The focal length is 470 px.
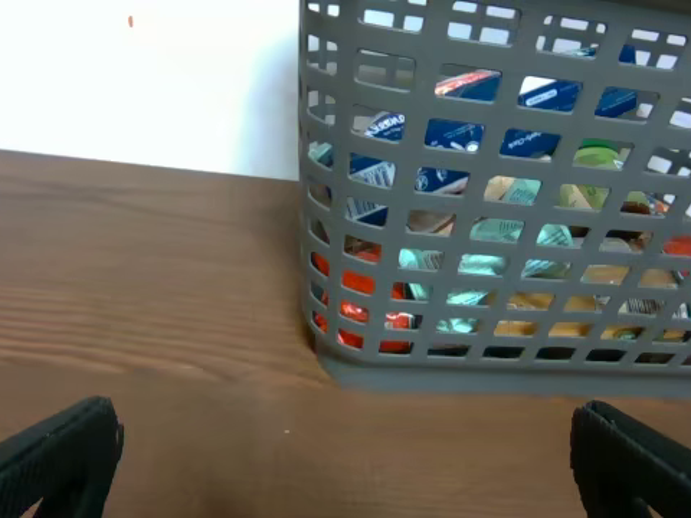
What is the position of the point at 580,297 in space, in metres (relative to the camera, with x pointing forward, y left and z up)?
(0.299, -0.151, -0.025)

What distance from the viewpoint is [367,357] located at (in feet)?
1.03

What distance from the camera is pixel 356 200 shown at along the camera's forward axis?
0.811 feet

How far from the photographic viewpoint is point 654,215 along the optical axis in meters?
0.25

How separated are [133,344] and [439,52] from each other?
0.28 m

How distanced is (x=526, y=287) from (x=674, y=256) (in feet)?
0.28

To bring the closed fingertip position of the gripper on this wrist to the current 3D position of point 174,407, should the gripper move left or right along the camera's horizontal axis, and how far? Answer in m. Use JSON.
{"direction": "left", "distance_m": 0.105}

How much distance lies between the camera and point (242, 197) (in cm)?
55.3

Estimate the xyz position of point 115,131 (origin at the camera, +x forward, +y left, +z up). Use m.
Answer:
(0.582, 0.288, 0.159)

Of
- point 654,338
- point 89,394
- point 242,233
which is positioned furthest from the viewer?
point 242,233

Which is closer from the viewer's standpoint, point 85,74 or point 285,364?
point 285,364

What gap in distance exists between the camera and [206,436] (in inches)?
10.89

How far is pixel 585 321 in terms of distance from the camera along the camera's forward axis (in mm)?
299

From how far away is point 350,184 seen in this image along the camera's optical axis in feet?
0.77

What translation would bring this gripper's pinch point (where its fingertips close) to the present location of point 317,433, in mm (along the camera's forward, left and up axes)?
(193, 16, -74)

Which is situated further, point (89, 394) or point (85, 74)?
point (85, 74)

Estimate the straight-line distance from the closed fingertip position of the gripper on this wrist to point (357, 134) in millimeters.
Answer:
151

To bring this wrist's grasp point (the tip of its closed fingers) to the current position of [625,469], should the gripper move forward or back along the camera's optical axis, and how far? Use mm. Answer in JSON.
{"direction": "back", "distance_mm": 18}

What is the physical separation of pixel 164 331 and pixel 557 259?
0.27m

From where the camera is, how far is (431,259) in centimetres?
26.6

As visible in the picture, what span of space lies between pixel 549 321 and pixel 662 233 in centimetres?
8.3

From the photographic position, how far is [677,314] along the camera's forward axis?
0.30 metres

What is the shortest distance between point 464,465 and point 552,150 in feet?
0.62

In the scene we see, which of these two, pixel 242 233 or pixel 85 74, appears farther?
pixel 85 74

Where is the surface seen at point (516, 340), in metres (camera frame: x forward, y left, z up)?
(0.309, -0.113, -0.054)

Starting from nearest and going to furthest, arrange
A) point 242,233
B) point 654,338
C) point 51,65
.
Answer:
1. point 654,338
2. point 242,233
3. point 51,65
